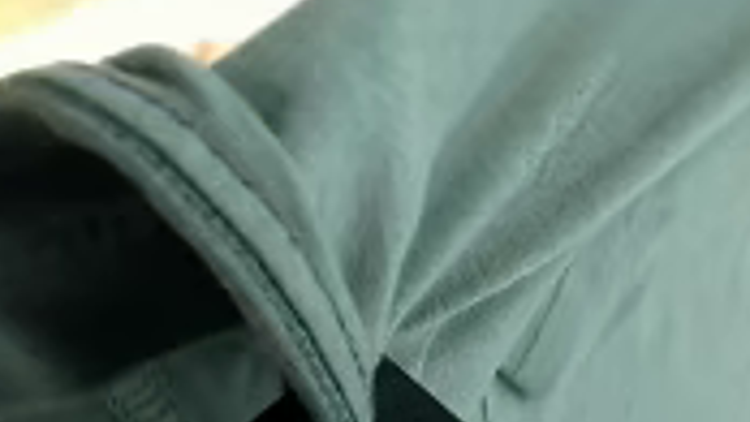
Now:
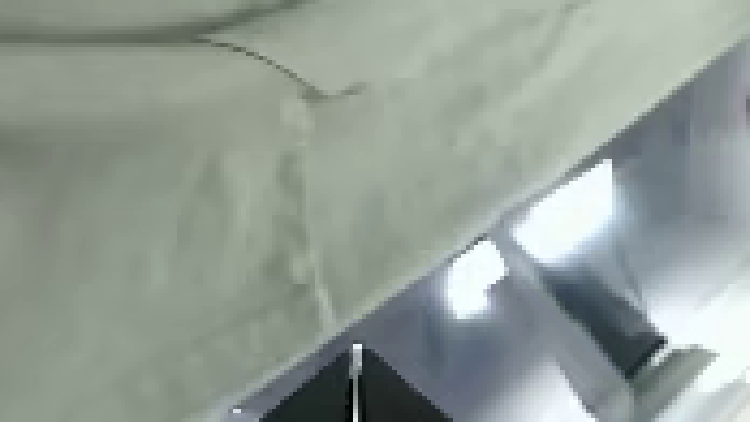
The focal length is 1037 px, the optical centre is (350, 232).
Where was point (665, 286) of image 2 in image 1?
out of view
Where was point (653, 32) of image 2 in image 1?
out of view
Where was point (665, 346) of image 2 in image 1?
out of view
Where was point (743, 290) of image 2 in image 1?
out of view
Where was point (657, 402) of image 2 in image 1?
out of view
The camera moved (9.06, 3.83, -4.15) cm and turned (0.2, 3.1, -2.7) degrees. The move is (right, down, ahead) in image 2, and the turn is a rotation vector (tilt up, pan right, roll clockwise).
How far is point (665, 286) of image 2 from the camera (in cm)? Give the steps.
In image 1: out of view, so can't triangulate
Depth by eye: about 62.7 cm
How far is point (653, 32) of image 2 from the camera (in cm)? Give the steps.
In image 1: out of view, so can't triangulate
Depth by eye: about 50.8 cm
